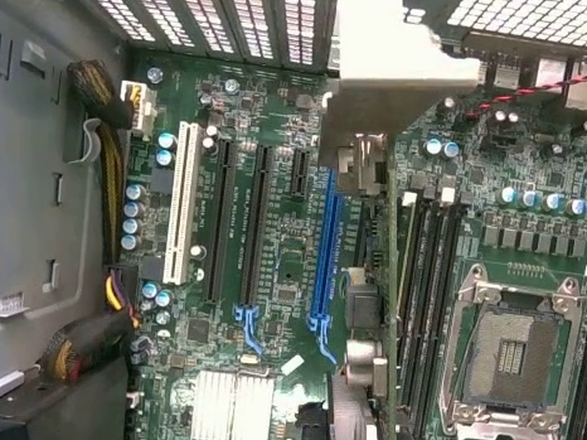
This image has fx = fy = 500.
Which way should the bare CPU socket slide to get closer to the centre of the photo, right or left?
left
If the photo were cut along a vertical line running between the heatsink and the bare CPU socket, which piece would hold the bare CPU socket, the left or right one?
right
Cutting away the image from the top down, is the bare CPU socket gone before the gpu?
no
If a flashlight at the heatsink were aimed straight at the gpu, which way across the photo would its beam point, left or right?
right
